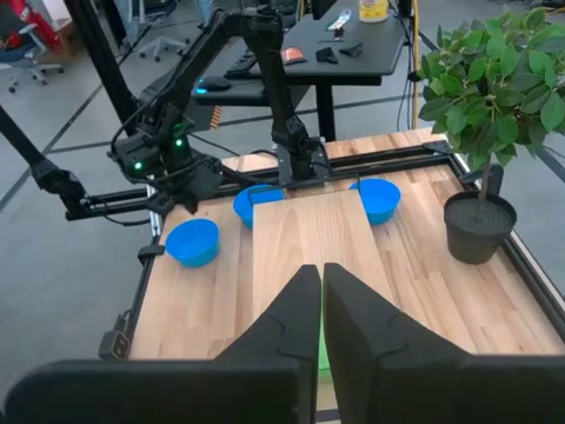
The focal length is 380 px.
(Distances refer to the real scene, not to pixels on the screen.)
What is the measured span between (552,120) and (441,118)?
123mm

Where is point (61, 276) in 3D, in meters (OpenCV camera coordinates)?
(-1.187, 0.346, 2.052)

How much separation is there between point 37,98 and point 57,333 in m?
3.301

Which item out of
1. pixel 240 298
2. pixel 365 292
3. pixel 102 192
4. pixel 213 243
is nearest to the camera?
pixel 365 292

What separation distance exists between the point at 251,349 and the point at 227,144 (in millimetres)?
2818

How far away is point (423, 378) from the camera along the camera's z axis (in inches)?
1.87

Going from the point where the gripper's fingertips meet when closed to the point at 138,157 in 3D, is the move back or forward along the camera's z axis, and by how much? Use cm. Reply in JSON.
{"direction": "forward", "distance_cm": 54.1}

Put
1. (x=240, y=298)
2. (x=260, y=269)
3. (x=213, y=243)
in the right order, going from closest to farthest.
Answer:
1. (x=260, y=269)
2. (x=240, y=298)
3. (x=213, y=243)

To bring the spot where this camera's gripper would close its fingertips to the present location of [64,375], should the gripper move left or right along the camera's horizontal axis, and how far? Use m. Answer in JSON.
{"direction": "left", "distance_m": 0.031}

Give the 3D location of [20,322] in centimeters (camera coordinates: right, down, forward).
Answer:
(-128.2, 53.9, 186.1)

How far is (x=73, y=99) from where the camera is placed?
387.1 cm

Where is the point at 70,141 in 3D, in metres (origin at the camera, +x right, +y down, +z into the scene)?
(-1.771, -0.584, 3.190)

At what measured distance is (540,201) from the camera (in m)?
1.935

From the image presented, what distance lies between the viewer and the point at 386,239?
2.611ft

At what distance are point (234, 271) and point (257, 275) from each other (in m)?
0.219

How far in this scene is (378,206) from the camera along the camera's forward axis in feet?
2.701

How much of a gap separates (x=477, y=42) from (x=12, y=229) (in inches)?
110.77

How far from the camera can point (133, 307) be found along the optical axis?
76.1cm

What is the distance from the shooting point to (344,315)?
80 mm

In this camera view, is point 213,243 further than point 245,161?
No

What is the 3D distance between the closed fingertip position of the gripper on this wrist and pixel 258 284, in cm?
47.6

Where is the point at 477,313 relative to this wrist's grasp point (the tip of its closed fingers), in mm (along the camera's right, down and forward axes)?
(319, 153, 532)

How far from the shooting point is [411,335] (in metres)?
0.066

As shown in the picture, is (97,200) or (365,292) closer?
(365,292)

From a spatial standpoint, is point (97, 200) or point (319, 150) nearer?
point (319, 150)

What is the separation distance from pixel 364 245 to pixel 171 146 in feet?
1.247

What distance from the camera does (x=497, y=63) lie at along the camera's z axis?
1.485 ft
